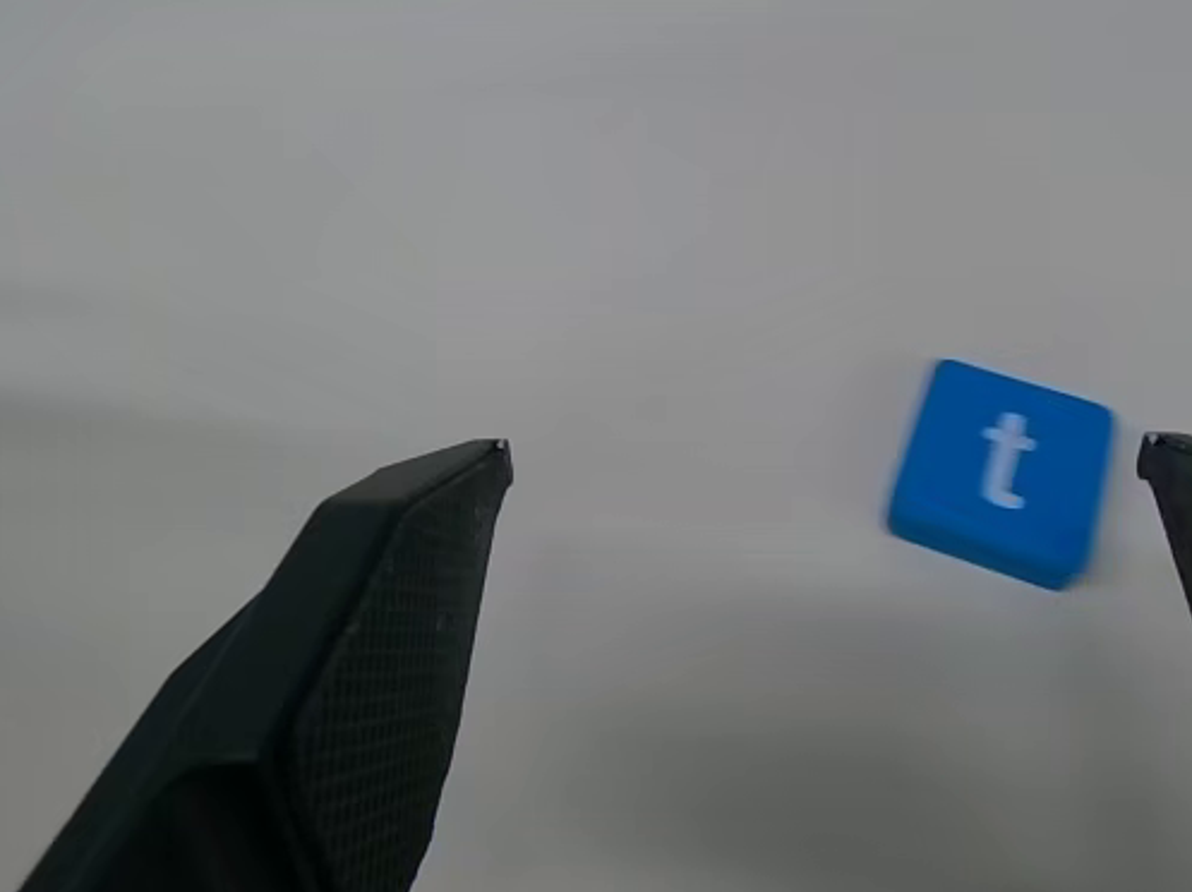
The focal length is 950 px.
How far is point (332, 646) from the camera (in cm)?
6.3
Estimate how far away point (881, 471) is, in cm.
17.1
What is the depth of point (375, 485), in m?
0.083
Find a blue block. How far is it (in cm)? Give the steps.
Pixel: (1001, 478)
Endpoints: (909, 443), (1100, 505)
Apparent size = √((1100 − 909)² + (505 − 443)²) = 201 px
Real size ≈ 3.5 cm
Distance from the camera = focal length × real size / apparent size = 950 × 3.5 / 201 = 16.5 cm
